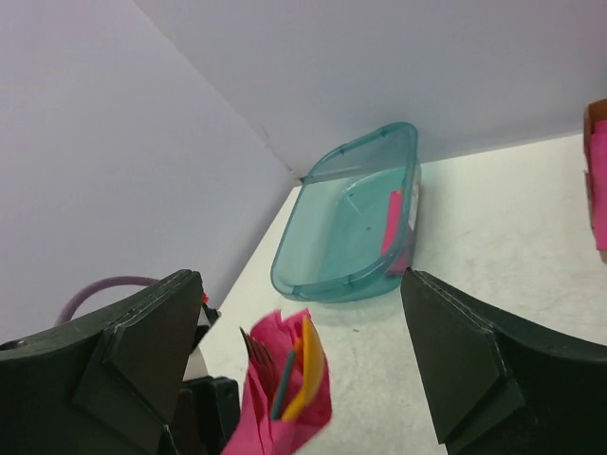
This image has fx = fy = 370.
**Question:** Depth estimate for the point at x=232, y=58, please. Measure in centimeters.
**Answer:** Around 76.6 cm

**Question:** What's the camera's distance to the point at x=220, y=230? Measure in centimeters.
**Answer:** Around 88.3 cm

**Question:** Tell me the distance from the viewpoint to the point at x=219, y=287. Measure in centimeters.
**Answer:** Around 87.4 cm

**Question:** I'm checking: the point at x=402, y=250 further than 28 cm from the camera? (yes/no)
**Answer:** Yes

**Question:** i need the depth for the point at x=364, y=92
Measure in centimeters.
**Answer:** Around 68.3 cm

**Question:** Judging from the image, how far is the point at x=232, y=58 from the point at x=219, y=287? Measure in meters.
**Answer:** Around 0.505 m

